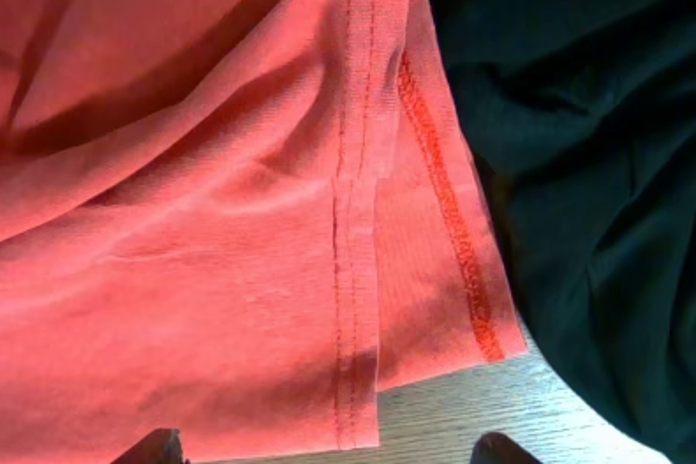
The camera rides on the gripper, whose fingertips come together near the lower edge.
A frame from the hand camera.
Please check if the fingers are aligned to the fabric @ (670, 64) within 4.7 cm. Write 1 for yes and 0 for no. 0
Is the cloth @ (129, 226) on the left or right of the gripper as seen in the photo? left
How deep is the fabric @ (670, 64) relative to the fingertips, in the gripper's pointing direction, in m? 0.088
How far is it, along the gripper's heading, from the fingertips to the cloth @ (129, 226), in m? 0.095
